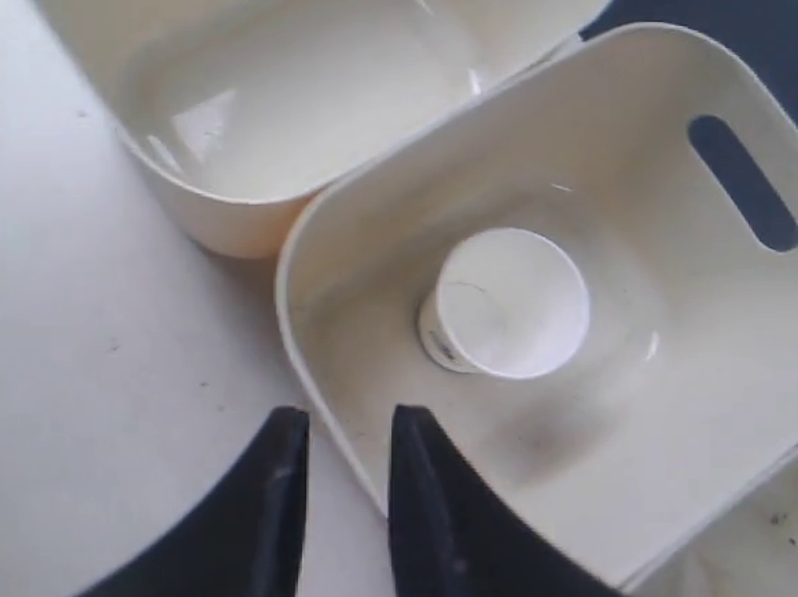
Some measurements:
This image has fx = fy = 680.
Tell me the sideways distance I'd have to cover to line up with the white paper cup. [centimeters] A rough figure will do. 9 to the right
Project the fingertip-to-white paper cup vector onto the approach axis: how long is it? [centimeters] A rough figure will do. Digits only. 21
